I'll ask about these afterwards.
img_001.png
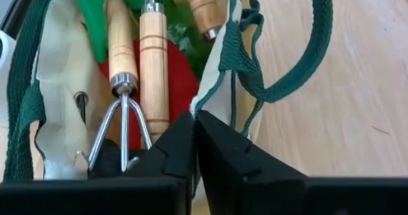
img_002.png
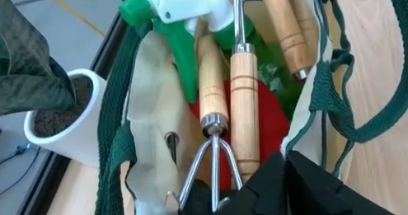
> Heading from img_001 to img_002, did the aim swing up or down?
Up.
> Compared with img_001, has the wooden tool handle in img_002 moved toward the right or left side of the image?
Right.
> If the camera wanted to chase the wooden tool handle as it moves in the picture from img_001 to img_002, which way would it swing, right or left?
Right.
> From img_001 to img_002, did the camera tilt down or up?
Up.
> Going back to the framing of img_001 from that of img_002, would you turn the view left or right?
Right.
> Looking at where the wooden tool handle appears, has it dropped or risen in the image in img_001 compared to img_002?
Risen.
